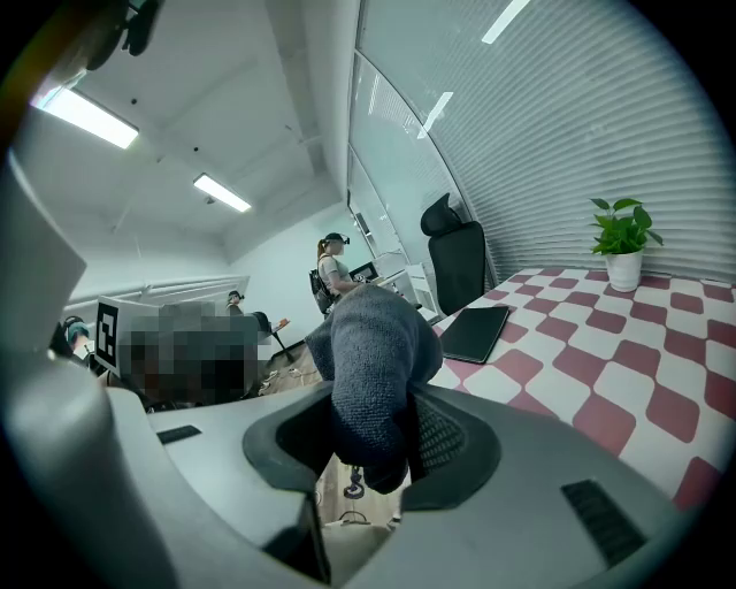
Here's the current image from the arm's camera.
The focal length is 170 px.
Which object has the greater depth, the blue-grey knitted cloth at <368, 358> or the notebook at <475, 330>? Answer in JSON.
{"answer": "notebook"}
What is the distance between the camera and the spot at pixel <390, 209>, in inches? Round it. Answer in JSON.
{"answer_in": 66}
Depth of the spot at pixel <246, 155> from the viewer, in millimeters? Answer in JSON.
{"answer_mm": 1879}
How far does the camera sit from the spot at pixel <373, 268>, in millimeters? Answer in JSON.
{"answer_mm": 2252}
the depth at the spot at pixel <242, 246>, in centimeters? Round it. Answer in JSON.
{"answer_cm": 331}
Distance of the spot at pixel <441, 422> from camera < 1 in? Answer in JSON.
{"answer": false}
